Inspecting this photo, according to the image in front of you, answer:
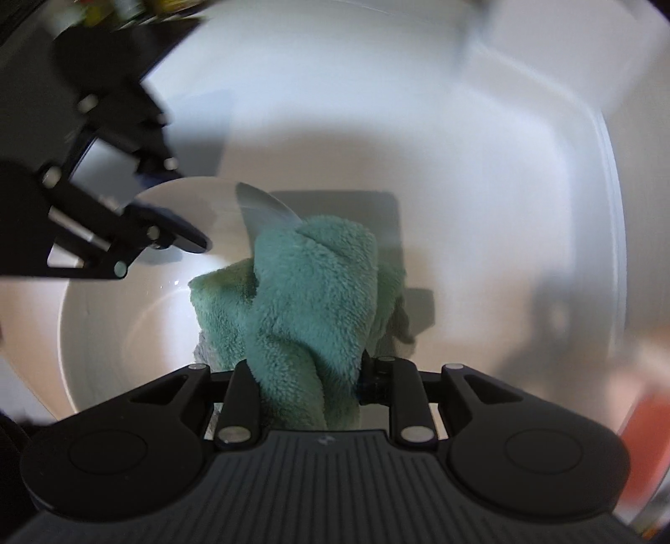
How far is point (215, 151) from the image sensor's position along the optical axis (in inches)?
8.83

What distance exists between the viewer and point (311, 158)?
0.216m

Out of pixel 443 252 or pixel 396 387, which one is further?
pixel 443 252

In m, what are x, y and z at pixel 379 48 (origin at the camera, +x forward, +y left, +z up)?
(0.259, -0.050, 0.238)

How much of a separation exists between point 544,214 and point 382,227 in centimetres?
13.8

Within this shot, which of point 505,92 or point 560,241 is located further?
point 505,92

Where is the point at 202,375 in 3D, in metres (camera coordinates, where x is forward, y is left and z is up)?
(0.082, 0.038, -0.029)

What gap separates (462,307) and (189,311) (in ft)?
0.562

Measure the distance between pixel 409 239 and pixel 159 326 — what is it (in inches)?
6.70

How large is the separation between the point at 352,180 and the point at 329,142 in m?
0.040

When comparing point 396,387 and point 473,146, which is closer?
point 396,387

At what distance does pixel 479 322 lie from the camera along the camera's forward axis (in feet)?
0.600

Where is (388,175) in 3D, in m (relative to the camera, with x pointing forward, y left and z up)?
(0.212, -0.040, 0.072)

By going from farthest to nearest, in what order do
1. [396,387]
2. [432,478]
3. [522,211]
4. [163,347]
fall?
1. [522,211]
2. [163,347]
3. [396,387]
4. [432,478]

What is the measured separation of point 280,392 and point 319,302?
0.029m

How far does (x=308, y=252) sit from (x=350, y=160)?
14.5cm

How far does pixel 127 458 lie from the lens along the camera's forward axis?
0.139 ft

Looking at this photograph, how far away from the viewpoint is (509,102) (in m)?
0.237

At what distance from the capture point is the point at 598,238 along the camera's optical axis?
18.8 cm

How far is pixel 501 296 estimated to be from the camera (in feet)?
0.614

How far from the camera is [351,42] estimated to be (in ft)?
0.862

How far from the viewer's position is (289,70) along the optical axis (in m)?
0.252

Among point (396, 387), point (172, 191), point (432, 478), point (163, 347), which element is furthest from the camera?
point (163, 347)
